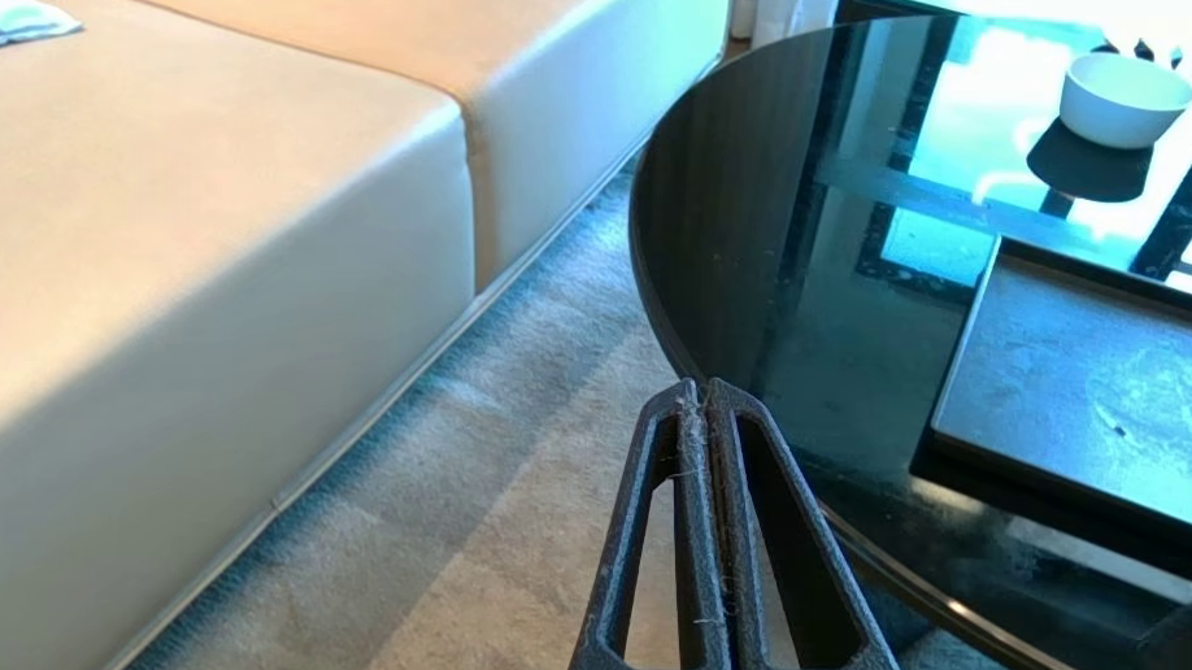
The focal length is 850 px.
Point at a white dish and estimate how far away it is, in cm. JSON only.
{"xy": [1127, 96], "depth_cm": 81.9}
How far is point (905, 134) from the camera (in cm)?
79.3
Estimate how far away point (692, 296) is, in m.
0.603
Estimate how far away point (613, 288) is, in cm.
131.5
